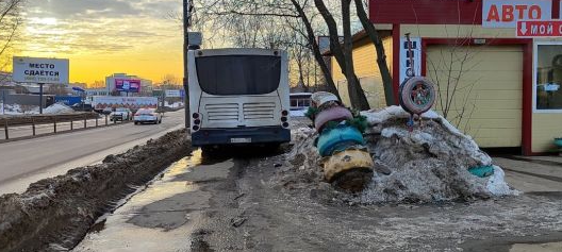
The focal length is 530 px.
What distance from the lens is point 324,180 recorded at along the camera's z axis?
29.0ft

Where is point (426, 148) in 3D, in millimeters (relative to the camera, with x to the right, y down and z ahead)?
(2405, 370, 8769)

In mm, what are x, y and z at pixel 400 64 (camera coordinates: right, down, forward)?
(3033, -1563, 13428)

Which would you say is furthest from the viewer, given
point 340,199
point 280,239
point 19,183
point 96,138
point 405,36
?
point 96,138

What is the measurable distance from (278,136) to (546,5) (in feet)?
25.3

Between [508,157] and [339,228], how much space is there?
8531 mm

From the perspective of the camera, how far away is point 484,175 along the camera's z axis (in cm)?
871

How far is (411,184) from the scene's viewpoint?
27.0 ft

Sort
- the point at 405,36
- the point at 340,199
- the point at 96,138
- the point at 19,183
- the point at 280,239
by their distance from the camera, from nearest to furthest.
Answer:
the point at 280,239
the point at 340,199
the point at 19,183
the point at 405,36
the point at 96,138

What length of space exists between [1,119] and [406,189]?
3632 centimetres

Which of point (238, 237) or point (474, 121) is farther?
point (474, 121)

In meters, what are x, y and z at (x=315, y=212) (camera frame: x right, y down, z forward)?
(0.49, 1.22, 7.54)

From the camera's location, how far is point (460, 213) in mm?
7328

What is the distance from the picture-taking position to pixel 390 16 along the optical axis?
526 inches

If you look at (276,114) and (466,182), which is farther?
(276,114)

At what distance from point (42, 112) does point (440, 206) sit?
210 ft

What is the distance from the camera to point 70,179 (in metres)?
8.54

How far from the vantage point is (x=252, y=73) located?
573 inches

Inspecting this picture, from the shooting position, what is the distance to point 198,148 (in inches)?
741

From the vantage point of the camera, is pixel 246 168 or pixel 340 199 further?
pixel 246 168

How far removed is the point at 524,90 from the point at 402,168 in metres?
6.99

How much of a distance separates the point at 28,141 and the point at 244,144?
13093mm

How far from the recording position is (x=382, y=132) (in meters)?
9.70
